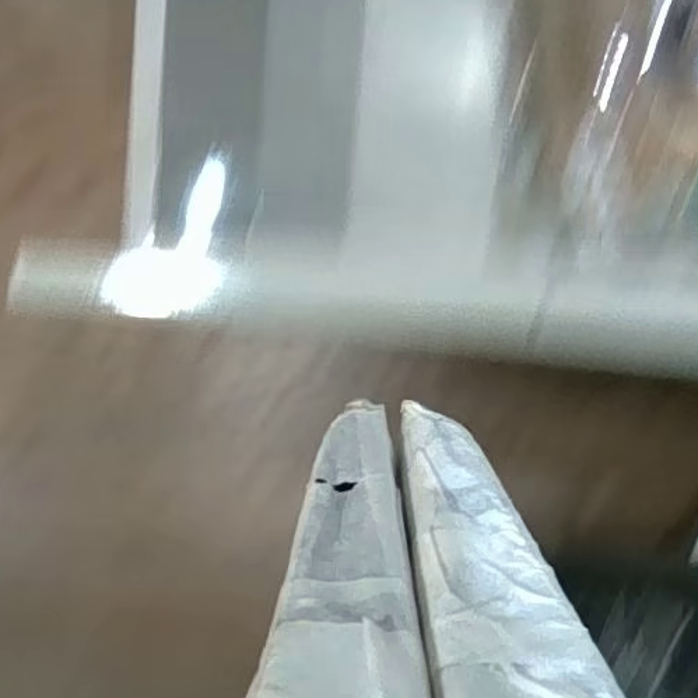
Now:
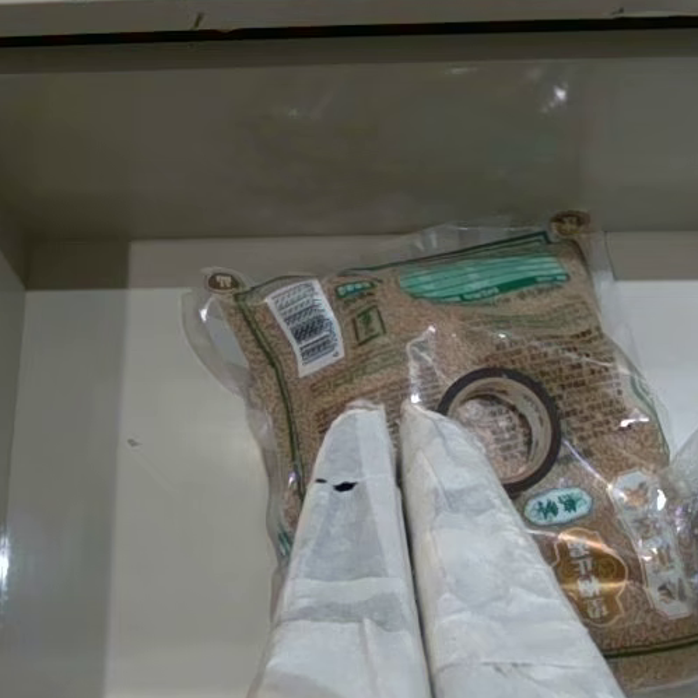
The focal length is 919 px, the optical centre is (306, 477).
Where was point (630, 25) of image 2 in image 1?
out of view
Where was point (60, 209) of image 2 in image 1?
out of view
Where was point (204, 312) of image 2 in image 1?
out of view
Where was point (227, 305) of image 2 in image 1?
out of view
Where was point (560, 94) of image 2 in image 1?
out of view
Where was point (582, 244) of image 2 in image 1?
out of view
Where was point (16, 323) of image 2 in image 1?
out of view
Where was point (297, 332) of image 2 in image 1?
out of view
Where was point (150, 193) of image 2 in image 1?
out of view
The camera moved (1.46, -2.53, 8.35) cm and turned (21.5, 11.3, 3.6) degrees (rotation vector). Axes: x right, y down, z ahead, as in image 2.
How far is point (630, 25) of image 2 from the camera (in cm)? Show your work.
Same point in image 1: out of view, so can't triangulate
Estimated depth ≈ 36.2 cm
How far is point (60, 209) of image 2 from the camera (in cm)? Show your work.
Same point in image 1: out of view, so can't triangulate
Estimated depth ≈ 50.6 cm
